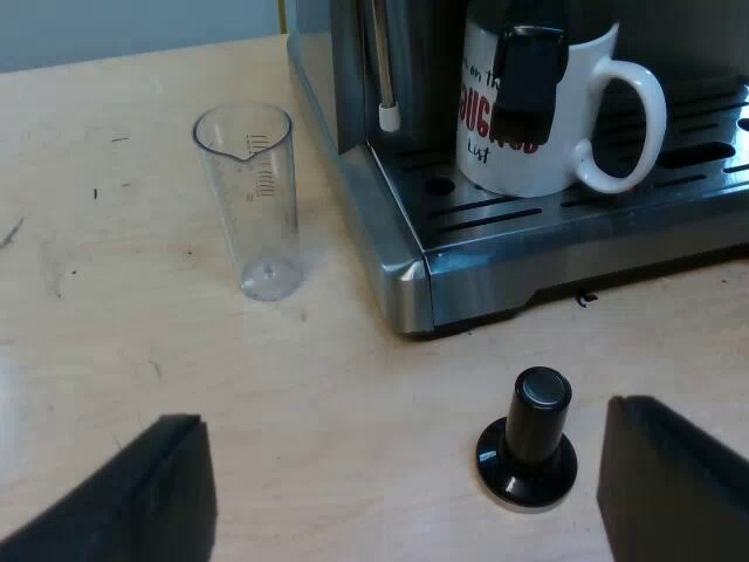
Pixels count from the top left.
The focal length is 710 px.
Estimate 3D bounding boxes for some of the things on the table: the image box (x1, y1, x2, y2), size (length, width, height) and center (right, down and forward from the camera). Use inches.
black coffee tamper: [476, 368, 577, 510], [1.9, 1.5, 2.7], [2.9, 2.9, 13.0] in

